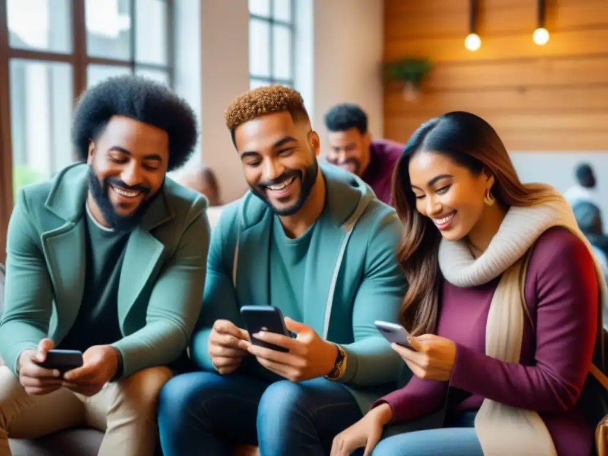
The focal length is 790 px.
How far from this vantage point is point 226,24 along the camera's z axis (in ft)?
17.2

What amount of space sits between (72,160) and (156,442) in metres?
2.89

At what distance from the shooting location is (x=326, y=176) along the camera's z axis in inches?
81.9

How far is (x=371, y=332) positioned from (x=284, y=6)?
4.87 meters

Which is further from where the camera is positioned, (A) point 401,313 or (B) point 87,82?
(B) point 87,82

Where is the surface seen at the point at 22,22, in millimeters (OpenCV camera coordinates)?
(-1420, -1037, 4008)

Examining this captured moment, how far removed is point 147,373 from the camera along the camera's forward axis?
1879 millimetres

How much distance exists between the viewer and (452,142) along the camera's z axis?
1.66 m

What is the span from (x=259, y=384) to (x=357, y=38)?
5.24 m

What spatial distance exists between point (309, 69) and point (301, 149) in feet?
14.9

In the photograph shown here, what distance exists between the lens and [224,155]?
5.21 m

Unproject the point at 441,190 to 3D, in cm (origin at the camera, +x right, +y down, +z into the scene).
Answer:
(29, -8, 169)

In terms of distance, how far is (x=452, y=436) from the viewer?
1593mm

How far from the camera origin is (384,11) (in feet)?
23.8

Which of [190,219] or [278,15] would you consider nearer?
[190,219]

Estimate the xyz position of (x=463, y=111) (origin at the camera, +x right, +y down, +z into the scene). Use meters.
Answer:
(0.34, -0.25, 1.71)

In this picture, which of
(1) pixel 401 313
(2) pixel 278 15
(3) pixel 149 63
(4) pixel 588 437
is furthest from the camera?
(2) pixel 278 15

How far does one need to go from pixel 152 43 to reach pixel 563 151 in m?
3.51

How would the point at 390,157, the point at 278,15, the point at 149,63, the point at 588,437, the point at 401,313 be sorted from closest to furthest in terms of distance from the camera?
the point at 588,437, the point at 401,313, the point at 390,157, the point at 149,63, the point at 278,15

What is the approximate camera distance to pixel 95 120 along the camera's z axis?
2.01 meters

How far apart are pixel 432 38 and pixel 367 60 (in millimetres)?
620

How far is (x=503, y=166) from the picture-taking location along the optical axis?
167 cm

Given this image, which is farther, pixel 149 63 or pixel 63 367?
pixel 149 63
